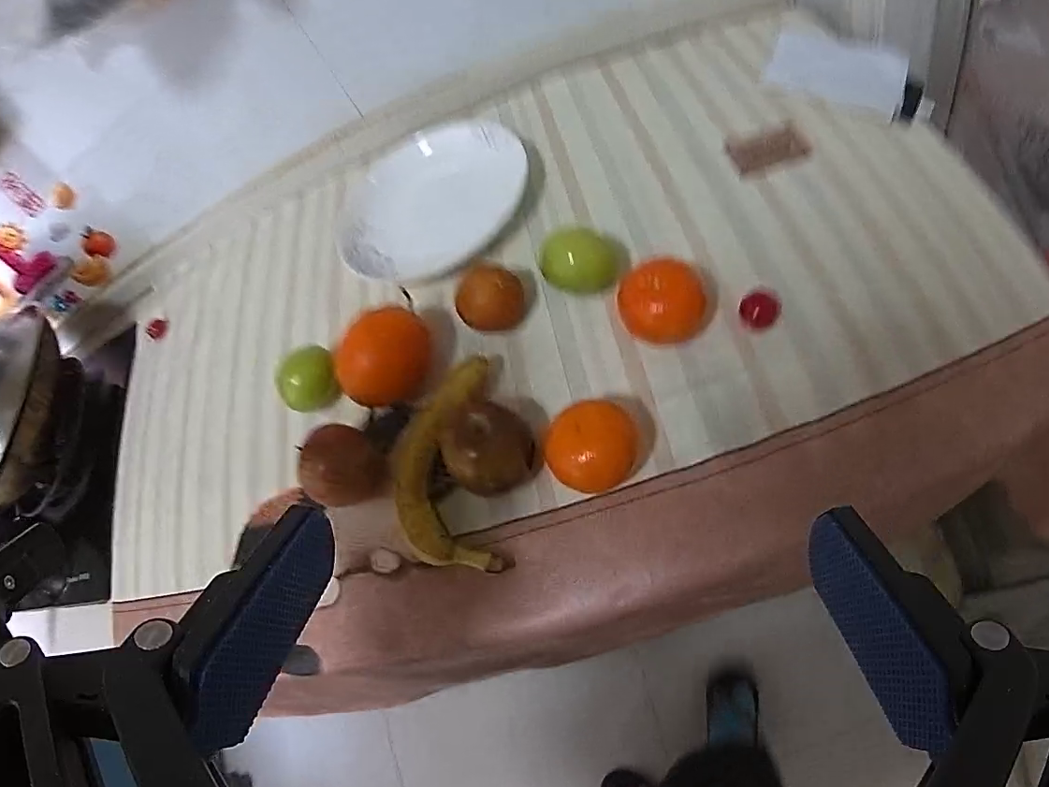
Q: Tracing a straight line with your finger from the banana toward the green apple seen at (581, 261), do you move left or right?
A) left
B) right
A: B
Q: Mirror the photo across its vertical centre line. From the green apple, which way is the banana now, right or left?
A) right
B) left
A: A
